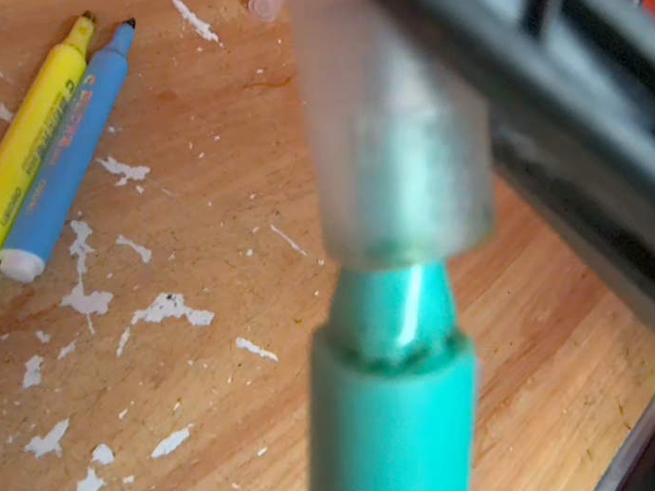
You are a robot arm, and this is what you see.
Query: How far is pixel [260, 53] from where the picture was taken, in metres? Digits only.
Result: 0.328
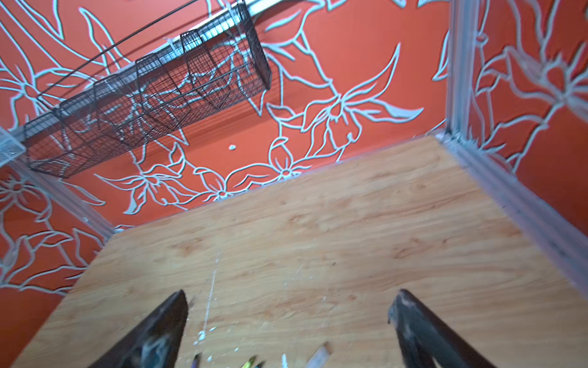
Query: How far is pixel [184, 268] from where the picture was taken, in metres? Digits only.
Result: 0.545
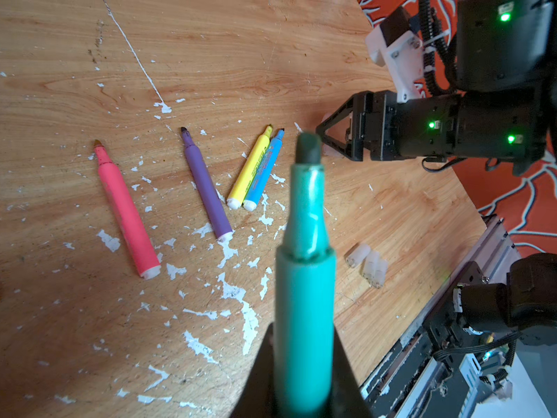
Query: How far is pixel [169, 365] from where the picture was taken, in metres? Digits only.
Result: 0.197
